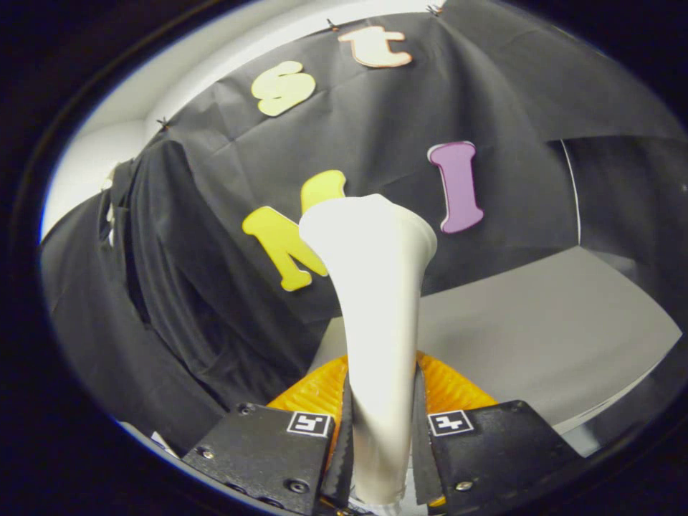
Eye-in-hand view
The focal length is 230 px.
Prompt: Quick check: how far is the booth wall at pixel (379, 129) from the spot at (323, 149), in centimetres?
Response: 16.8 centimetres

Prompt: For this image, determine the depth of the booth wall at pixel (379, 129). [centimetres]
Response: 53.4 centimetres

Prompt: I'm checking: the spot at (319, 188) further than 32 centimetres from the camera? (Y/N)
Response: Y

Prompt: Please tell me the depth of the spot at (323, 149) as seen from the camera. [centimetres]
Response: 58.8 centimetres

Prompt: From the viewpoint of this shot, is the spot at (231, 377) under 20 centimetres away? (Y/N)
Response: N

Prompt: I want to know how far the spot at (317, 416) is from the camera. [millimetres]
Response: 64 millimetres

